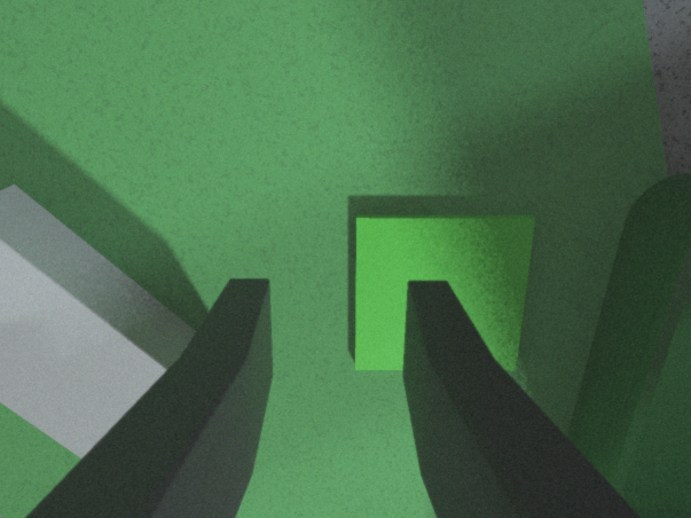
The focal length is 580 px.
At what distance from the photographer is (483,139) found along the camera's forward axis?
0.567 ft

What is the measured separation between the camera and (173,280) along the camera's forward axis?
19.1 centimetres

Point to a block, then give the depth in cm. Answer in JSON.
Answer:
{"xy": [63, 324], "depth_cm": 16.8}

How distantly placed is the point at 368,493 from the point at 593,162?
5.71 inches

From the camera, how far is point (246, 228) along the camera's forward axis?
0.184 m

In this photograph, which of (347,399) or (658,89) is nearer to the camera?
(658,89)

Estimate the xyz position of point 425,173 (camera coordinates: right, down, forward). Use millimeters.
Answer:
(24, -26, 177)

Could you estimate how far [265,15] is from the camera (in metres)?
0.160

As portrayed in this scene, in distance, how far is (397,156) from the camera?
0.175m

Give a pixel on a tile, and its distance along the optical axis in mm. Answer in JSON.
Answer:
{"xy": [440, 252], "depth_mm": 183}

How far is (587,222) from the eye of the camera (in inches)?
7.19

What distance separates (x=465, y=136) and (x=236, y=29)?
0.072 m

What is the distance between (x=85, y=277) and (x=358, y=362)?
0.297 feet

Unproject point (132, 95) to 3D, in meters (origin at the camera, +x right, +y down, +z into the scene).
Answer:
(-0.062, -0.047, 0.169)

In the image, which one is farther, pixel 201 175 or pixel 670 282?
pixel 201 175

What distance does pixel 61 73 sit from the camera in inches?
6.57

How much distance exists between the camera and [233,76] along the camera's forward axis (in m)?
0.167

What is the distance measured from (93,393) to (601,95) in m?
0.174

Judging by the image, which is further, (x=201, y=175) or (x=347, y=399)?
(x=347, y=399)
